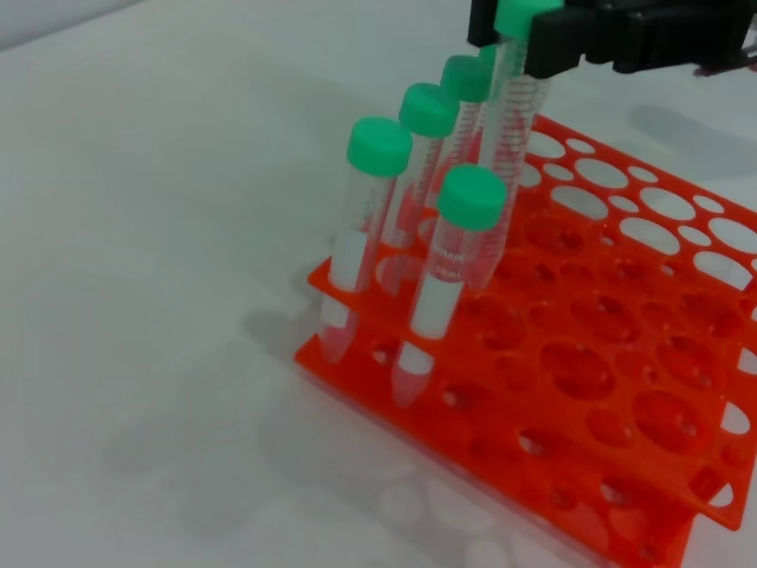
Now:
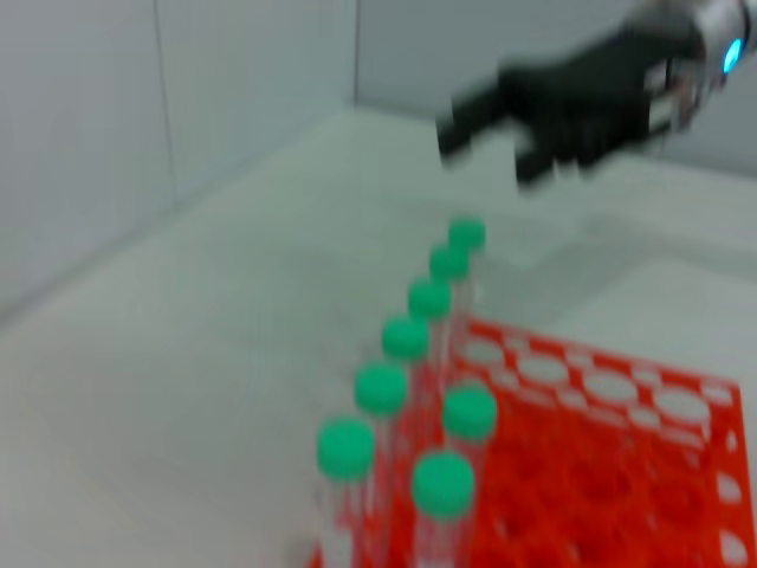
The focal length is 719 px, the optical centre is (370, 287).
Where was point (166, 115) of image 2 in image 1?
out of view
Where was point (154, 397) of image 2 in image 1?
[188, 155]
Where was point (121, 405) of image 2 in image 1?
[154, 156]
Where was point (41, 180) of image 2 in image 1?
out of view
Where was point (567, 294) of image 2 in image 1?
[630, 144]
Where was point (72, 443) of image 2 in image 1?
[101, 180]
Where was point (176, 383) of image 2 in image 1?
[213, 148]
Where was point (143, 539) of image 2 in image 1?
[164, 279]
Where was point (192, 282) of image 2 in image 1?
[240, 56]
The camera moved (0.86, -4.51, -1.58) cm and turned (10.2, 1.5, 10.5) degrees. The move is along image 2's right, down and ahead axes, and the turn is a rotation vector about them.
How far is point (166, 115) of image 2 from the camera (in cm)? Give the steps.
Same point in image 1: out of view, so can't triangulate
Depth ≈ 61.4 cm
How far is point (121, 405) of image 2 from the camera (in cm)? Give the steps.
Same point in image 1: (154, 156)
Lens distortion: small
Corrected for the turn = (154, 156) rotated by (-10.2, -1.5, -10.5) degrees = (127, 327)
Disparity in y = 327 − 405 = -78 px
Pixels from centre = 327 − 287 = 40 px
Depth = (focal length × move down − pixels from centre × move ahead) / disparity = (719 × (-4.51) − 40 × (-1.58)) / (-78) = (-3242.69 − (-63.2)) / (-78) = -3179.49 / (-78) = 40.8 cm
